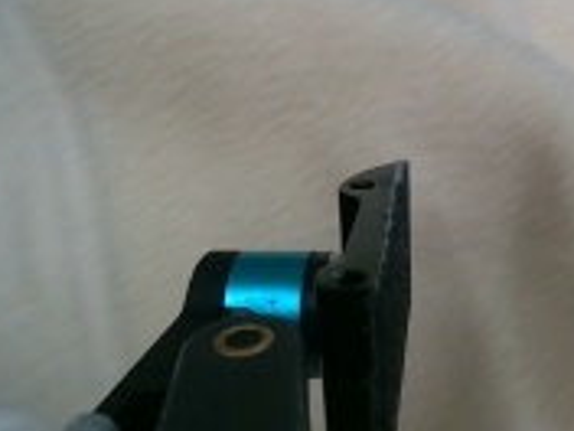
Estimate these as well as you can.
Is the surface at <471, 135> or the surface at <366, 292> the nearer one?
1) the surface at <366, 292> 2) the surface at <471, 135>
1
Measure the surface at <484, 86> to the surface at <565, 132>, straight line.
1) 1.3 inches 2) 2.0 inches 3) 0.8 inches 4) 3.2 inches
3
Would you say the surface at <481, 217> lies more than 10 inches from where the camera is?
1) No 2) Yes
1
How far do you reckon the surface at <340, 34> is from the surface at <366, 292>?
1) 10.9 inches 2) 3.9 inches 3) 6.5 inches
2
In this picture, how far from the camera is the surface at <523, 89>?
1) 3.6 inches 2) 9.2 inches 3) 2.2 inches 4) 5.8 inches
4
